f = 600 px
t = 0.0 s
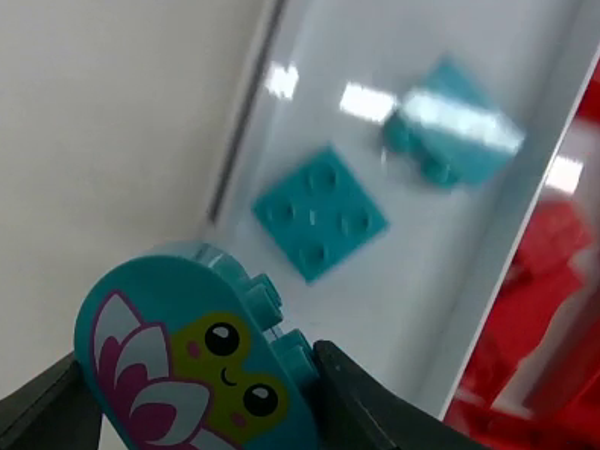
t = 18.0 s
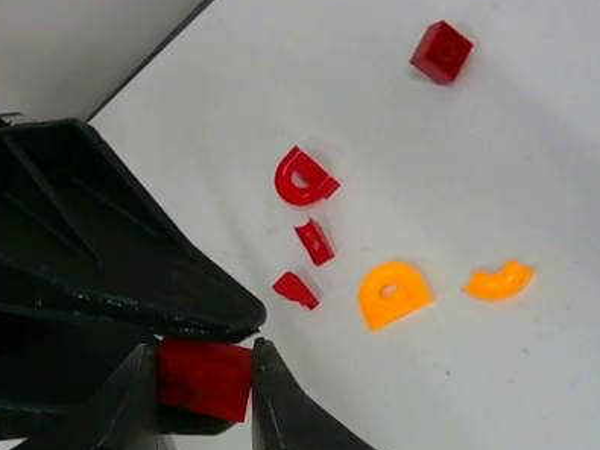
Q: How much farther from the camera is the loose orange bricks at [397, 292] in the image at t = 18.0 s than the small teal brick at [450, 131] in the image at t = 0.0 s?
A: 25.8 centimetres.
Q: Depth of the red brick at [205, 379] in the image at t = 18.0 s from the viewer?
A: Roughly 14.1 centimetres.
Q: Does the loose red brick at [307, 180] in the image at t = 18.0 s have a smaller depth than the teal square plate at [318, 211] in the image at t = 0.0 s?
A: Nope.
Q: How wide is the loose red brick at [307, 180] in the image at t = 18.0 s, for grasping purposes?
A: Roughly 4.6 centimetres.
